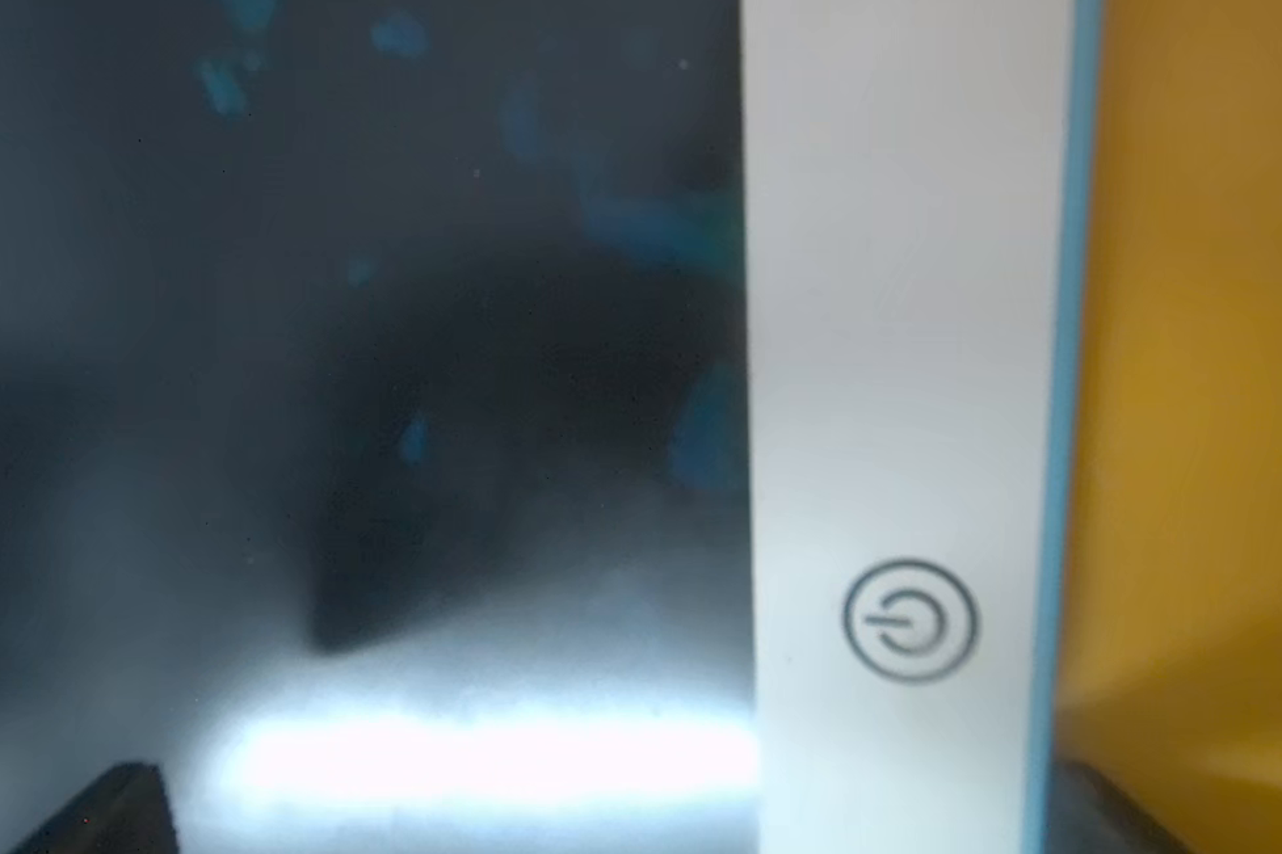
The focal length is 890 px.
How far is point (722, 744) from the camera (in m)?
0.093
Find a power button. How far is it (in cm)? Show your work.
Position in the image: (912, 614)
Opposite edges: (844, 621), (978, 621)
Span in the image = 978 - 844 = 134 px
Physical span ≈ 1.2 cm
Distance = focal length × physical span / span in the image = 890 × 1.2 / 134 = 8.0 cm
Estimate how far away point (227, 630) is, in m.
0.106
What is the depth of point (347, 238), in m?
0.091
